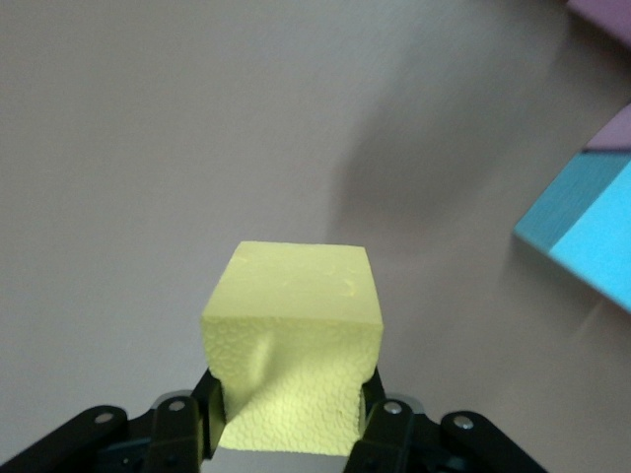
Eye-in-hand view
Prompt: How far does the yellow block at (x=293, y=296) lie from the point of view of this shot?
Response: Around 139 mm.

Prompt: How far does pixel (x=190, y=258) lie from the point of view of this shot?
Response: Around 292 mm.

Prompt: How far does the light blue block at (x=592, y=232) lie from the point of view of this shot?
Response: Around 189 mm.

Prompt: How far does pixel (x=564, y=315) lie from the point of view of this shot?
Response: Around 259 mm.

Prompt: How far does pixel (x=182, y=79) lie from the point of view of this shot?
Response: Around 260 mm.

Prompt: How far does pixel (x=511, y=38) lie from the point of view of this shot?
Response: Around 224 mm.

